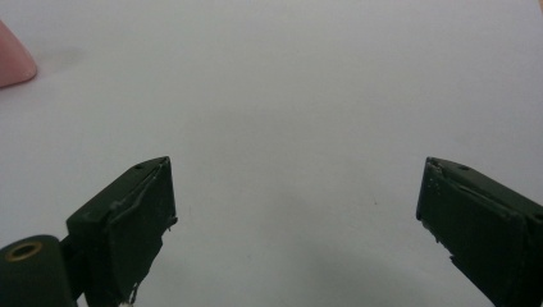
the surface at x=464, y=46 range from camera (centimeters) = 24
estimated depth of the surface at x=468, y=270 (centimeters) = 7
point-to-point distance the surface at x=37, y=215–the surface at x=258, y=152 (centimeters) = 12
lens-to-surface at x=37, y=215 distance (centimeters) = 15
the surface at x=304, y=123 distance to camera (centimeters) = 19
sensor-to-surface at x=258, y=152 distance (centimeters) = 17
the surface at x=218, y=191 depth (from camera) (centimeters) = 16
